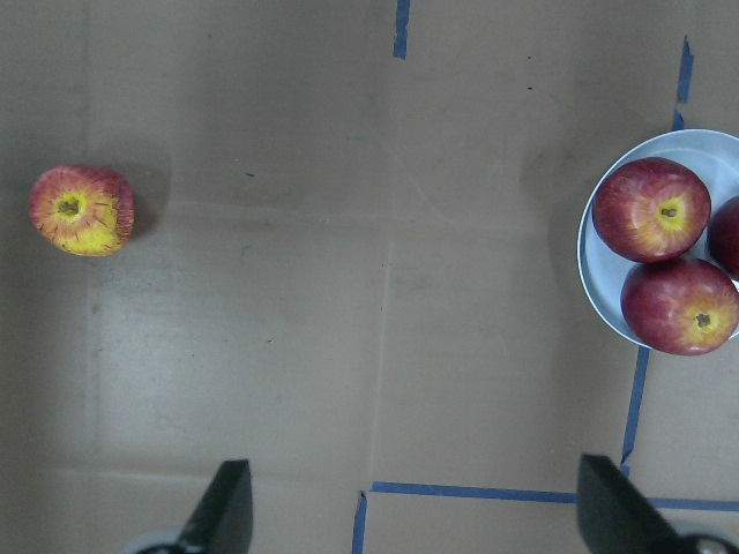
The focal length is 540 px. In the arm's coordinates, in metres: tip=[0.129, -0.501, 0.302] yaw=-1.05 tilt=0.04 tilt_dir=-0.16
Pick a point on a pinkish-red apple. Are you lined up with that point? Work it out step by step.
Pinkish-red apple: pixel (678, 302)
Where the gripper would land: (379, 315)
Error right in the image ≈ 0.222 m
Error up in the image ≈ 0.012 m
Image right, in the arm's axes = (cos(yaw), sin(yaw)) = (cos(-1.05), sin(-1.05)) = (0.498, -0.867)
Image up, in the arm's axes = (-sin(yaw), cos(yaw)) = (0.867, 0.498)
Move = error right × image right + error up × image up = 0.222 × (0.498, -0.867) + 0.012 × (0.867, 0.498) = (0.121, -0.186) m
Goal = tip + move = (0.129, -0.501) + (0.121, -0.186) = (0.250, -0.687) m
Length of the move = √(0.121² + (-0.186)²) = 0.222 m
Lined up (within 0.02 m)? 0.222 ≥ 0.02, so no
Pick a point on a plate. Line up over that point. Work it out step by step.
Plate: pixel (709, 152)
Where the gripper would land: (379, 315)
Error right in the image ≈ 0.277 m
Error up in the image ≈ 0.129 m
Image right, in the arm's axes = (cos(yaw), sin(yaw)) = (cos(-1.05), sin(-1.05)) = (0.498, -0.867)
Image up, in the arm's axes = (-sin(yaw), cos(yaw)) = (0.867, 0.498)
Move = error right × image right + error up × image up = 0.277 × (0.498, -0.867) + 0.129 × (0.867, 0.498) = (0.250, -0.176) m
Goal = tip + move = (0.129, -0.501) + (0.250, -0.176) = (0.379, -0.677) m
Length of the move = √(0.250² + (-0.176)²) = 0.306 m
Lined up already (within 0.02 m)? 0.306 ≥ 0.02, so no
